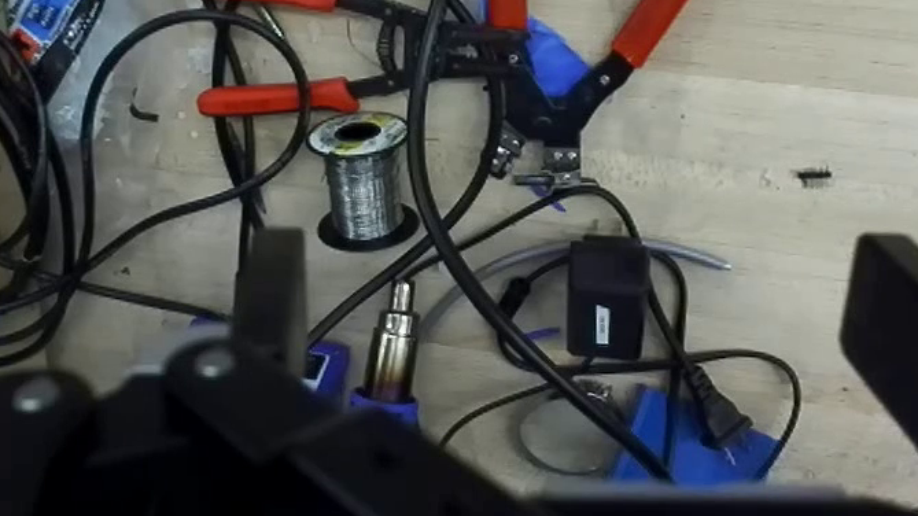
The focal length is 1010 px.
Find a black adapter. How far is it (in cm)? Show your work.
Position in the image: (607, 258)
Opposite edges: (568, 295), (646, 299)
Apparent size = √((646 - 568)² + (299 - 295)²) = 78 px
Actual size ≈ 3.7 cm
Distance = focal length × actual size / apparent size = 1010 × 3.7 / 78 = 47.9 cm
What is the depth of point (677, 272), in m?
0.53
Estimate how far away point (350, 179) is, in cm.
49.9
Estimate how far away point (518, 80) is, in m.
0.49
